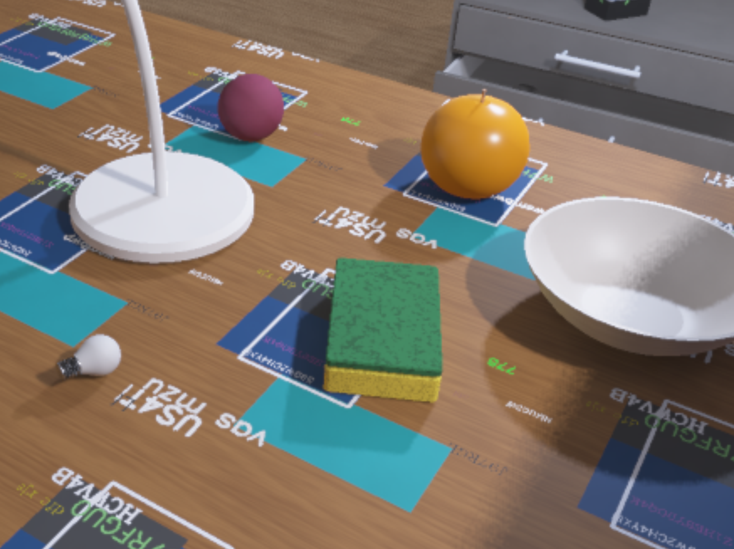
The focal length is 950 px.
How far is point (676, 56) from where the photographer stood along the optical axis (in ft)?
5.67

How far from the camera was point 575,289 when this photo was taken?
0.68 meters

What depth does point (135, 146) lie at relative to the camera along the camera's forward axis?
801 mm

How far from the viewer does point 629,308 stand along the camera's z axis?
671mm

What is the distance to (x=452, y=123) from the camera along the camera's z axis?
2.403 ft

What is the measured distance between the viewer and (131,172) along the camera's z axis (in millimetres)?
734

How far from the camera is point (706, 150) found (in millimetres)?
1698

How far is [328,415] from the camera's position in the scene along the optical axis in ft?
1.86

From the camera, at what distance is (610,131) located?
1.75 metres
